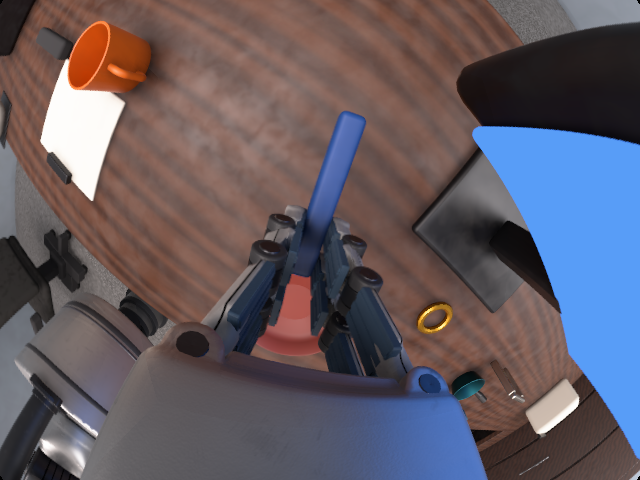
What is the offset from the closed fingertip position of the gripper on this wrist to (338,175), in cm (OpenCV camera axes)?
(1.8, -4.7, -1.6)

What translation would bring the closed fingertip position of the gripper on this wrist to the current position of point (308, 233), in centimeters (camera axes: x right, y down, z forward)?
(0.1, -1.4, -0.1)

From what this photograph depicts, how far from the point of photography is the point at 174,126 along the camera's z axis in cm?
28.6

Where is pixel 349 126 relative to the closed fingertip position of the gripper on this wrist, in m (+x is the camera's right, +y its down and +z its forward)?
(0.024, -0.073, -0.027)

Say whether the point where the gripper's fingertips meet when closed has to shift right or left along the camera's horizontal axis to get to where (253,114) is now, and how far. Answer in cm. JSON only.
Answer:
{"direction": "left", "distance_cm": 8.3}

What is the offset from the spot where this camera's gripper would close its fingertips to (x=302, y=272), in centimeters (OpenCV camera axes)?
(-0.4, 1.1, 1.0)

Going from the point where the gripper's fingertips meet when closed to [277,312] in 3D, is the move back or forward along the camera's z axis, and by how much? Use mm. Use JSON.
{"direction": "back", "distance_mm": 35}

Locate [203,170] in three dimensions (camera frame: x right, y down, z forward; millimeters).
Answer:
(-172, -103, 316)

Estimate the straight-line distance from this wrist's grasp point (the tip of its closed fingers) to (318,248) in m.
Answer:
0.009

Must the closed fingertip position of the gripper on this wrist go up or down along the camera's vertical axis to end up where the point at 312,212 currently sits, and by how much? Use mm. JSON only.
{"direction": "up", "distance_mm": 27}

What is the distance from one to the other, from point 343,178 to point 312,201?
0.023 m

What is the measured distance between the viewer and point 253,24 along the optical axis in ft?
0.758

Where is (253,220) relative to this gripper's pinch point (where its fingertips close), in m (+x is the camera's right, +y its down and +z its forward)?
(-0.092, -0.040, 0.200)

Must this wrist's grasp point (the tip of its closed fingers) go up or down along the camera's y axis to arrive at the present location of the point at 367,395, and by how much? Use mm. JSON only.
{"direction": "down", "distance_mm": 25}

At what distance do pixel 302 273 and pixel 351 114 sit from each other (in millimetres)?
104

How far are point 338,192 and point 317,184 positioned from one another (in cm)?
1.3

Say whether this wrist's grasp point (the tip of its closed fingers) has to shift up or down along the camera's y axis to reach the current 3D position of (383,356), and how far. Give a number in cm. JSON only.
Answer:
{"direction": "down", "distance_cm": 2.7}

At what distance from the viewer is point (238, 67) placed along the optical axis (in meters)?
0.258

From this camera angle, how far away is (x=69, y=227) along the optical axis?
1.124 ft

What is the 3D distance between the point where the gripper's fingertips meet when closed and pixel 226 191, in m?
0.237
